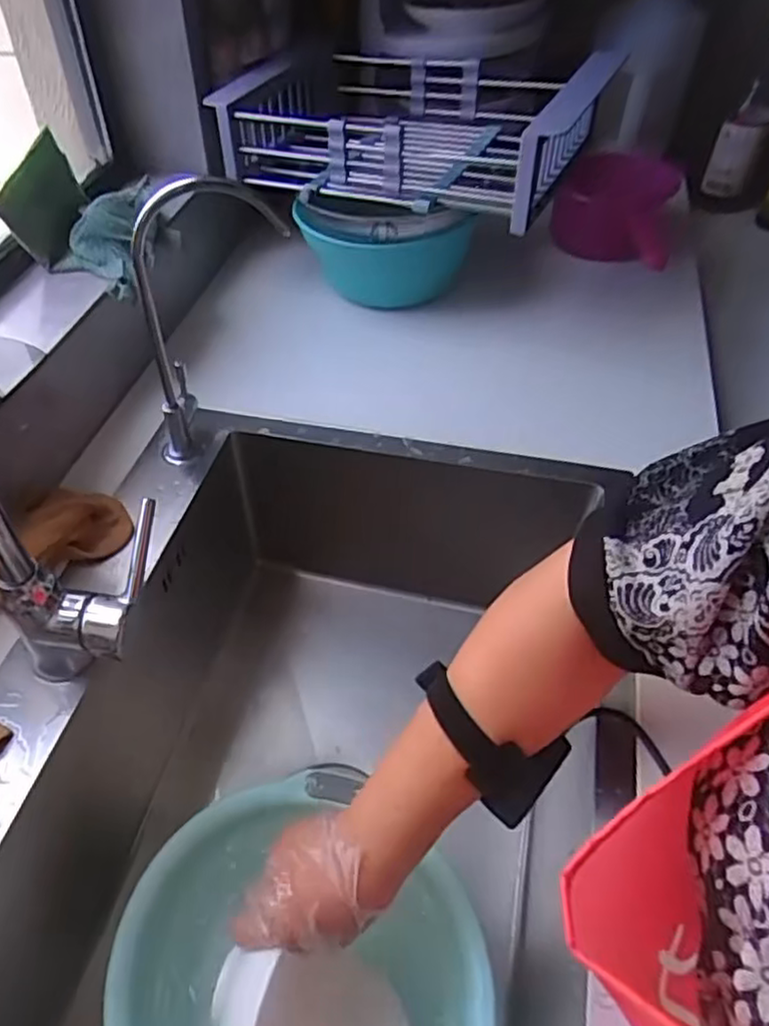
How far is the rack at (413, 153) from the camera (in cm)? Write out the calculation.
Edges: (204, 104), (595, 112)
Real size ≈ 42.1 cm
Apparent size = √((595 − 204)² + (112 − 104)²) = 391 px
Focal length ≈ 680 px
Depth = focal length × real size ÷ apparent size = 680 × 42.1 ÷ 391 = 73.2 cm
